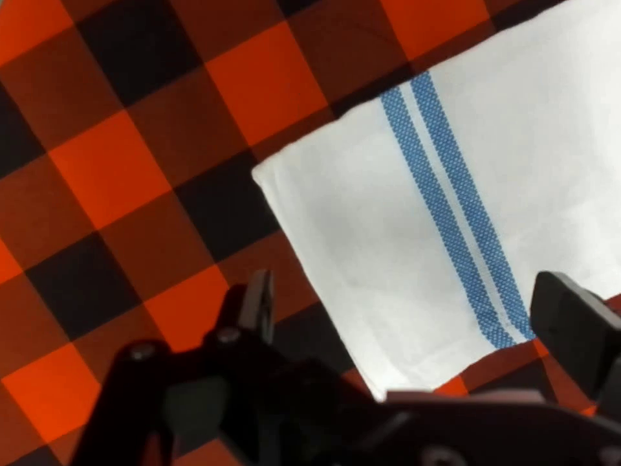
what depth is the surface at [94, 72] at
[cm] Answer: 21.0
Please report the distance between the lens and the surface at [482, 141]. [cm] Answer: 22.0
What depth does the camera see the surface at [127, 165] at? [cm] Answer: 21.9
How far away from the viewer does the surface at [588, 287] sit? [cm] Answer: 23.5
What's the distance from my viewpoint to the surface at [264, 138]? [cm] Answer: 21.9
